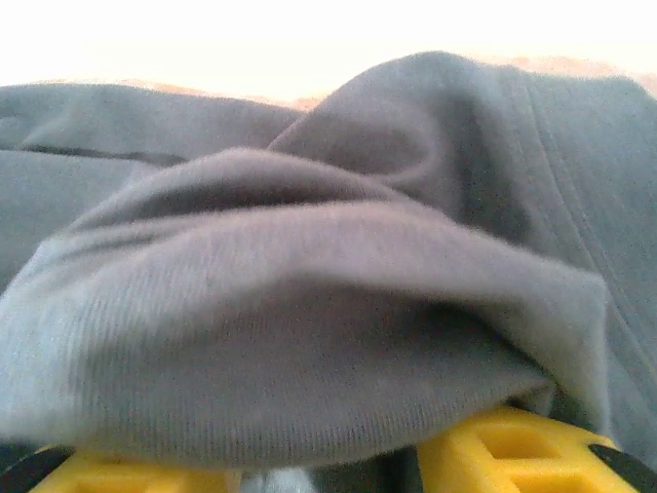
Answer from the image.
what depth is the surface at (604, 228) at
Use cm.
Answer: 8.1 centimeters
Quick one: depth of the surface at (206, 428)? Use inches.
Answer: 2.1 inches
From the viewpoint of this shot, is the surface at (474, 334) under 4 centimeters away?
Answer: no
